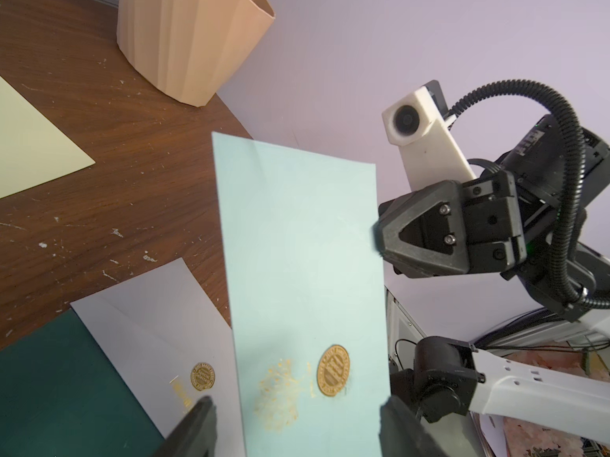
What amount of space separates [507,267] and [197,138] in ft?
1.388

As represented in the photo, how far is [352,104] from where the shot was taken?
528mm

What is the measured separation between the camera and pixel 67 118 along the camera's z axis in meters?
0.285

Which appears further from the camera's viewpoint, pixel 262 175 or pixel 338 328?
pixel 338 328

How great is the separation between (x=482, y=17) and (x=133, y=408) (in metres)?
0.634

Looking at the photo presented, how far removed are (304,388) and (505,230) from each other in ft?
0.558

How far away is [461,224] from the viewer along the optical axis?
203 millimetres

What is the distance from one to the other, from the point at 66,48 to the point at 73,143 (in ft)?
0.497

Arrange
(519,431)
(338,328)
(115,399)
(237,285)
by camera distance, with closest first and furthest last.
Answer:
(237,285) < (338,328) < (115,399) < (519,431)

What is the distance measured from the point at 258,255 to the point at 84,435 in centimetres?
17.8

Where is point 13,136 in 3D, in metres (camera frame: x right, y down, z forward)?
(-0.260, -0.076, 0.235)

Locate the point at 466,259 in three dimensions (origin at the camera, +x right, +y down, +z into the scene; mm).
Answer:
(118, 22, 198)

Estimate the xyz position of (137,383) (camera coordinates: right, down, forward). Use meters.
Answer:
(-0.134, 0.115, 0.197)

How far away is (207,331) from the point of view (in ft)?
0.862

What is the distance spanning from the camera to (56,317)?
0.611 feet

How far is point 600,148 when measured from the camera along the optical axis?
21.8cm

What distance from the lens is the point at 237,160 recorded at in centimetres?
11.6

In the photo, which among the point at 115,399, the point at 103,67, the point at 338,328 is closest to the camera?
the point at 338,328

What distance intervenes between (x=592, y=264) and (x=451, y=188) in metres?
0.165

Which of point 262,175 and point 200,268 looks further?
point 200,268

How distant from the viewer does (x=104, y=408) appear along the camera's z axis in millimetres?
176

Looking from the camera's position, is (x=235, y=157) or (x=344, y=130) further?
(x=344, y=130)

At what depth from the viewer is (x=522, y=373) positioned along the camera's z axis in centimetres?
31.8
